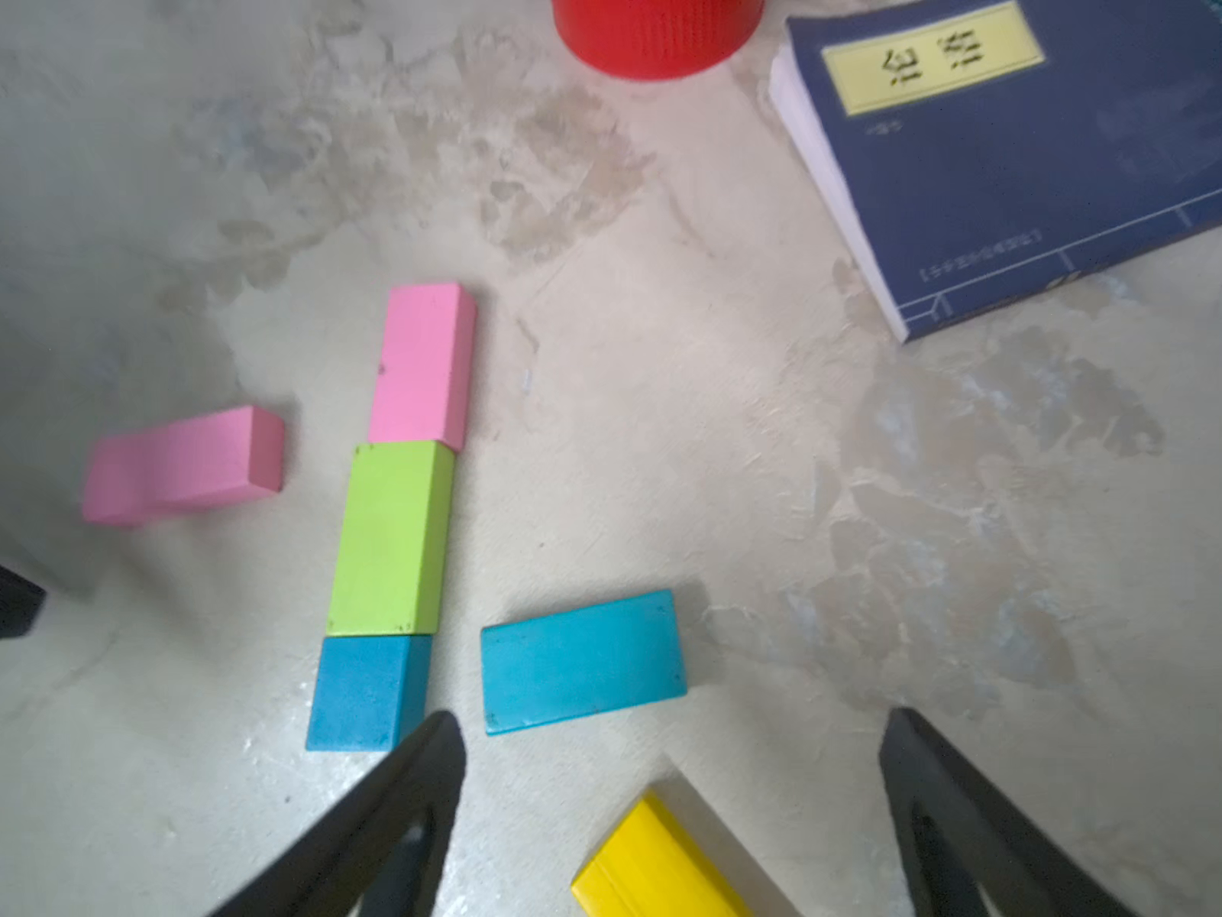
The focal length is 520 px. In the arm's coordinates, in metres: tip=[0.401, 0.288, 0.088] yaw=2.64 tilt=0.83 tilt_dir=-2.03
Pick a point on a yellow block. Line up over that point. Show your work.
Yellow block: at (663, 866)
Where the gripper would land: (684, 715)
Gap right in the image: about -0.006 m
Gap up in the image: about -0.035 m
Image right, in the arm's axes = (cos(yaw), sin(yaw)) = (cos(2.64), sin(2.64)) = (-0.877, 0.481)
Image up, in the arm's axes = (-sin(yaw), cos(yaw)) = (-0.481, -0.877)
Move = gap right * image right + gap up * image up = -0.006 * (-0.877, 0.481) + (-0.035) * (-0.481, -0.877) = (0.022, 0.028) m
Target = tip + move = (0.401, 0.288) + (0.022, 0.028) = (0.423, 0.316) m
Distance to move = sqrt(0.022^2 + 0.028^2) = 0.036 m
Lined up before the move (within 0.02 m)? 0.036 >= 0.02, so no
